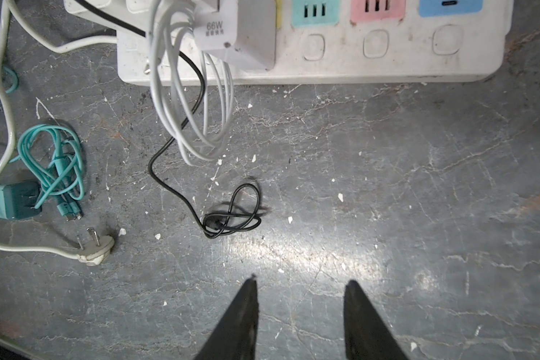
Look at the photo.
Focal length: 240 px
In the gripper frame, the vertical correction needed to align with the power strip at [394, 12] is 9.3 centimeters up.
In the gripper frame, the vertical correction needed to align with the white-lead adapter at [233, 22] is 8.8 centimeters up.
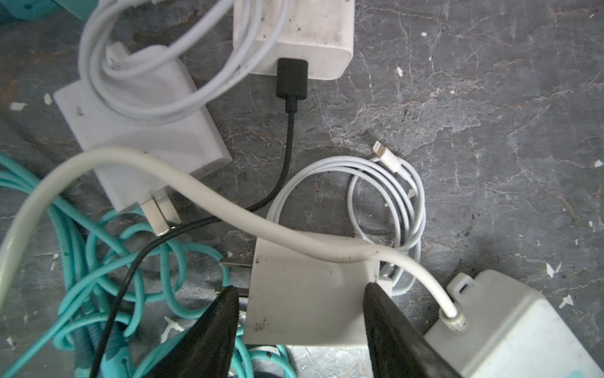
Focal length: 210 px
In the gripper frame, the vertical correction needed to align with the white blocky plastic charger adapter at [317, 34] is 9.9 centimeters up.
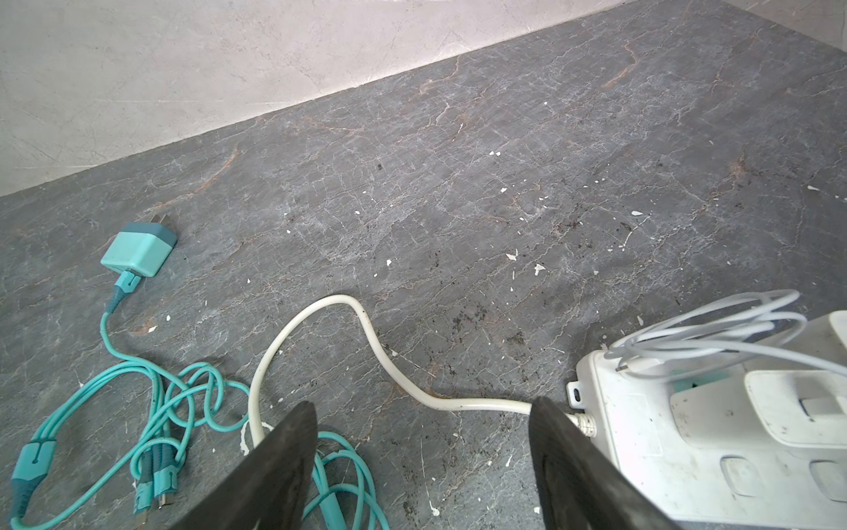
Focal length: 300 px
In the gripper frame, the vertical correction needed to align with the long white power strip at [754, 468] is 7.8 centimeters down.
